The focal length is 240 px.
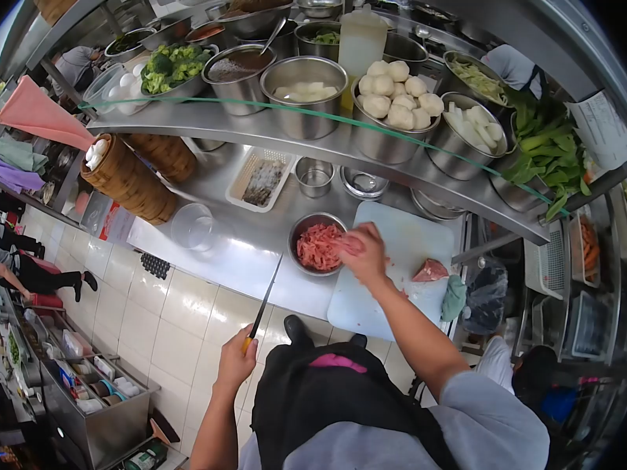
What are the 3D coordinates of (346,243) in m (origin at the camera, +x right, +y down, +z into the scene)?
(0.070, 0.017, 0.507)

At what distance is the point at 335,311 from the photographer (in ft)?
2.121

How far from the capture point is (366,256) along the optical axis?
1.616 ft

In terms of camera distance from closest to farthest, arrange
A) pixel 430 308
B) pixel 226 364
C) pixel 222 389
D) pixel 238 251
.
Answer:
pixel 222 389
pixel 226 364
pixel 430 308
pixel 238 251

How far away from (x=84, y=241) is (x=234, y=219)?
2156 mm

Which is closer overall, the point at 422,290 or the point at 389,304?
the point at 389,304

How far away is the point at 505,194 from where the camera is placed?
32.1 centimetres

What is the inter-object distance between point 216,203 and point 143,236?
12.32 inches

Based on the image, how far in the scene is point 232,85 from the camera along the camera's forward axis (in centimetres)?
32.2

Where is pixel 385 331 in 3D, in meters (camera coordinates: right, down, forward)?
(0.204, 0.268, 0.619)

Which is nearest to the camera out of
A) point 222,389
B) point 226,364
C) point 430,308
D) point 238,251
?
point 222,389

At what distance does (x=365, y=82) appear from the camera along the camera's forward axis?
264 mm

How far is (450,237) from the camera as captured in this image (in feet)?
2.307

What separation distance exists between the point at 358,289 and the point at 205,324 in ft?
4.038

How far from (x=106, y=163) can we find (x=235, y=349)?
0.560 meters

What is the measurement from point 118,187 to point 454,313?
102.4cm

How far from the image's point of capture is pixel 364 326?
0.626 meters

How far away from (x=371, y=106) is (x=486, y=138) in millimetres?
194

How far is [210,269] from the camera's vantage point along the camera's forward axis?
2.376ft

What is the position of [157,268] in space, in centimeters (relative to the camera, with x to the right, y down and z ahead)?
(-112.1, 24.1, 147.2)

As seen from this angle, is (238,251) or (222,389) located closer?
(222,389)

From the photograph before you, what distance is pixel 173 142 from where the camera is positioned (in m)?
0.659
